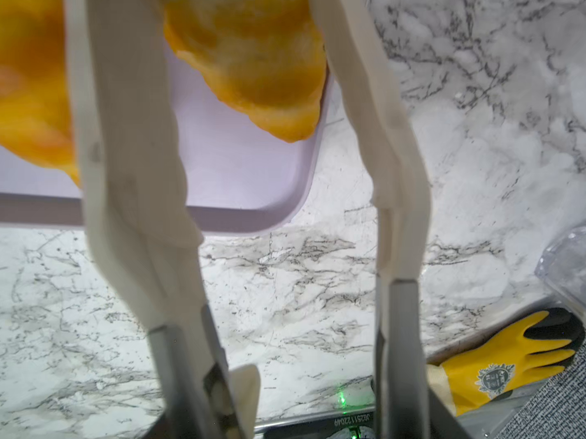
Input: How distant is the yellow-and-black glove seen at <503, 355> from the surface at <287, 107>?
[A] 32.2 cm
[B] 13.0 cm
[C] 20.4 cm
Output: A
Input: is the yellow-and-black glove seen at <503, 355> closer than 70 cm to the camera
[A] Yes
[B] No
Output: A
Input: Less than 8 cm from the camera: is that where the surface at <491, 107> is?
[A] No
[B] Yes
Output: A
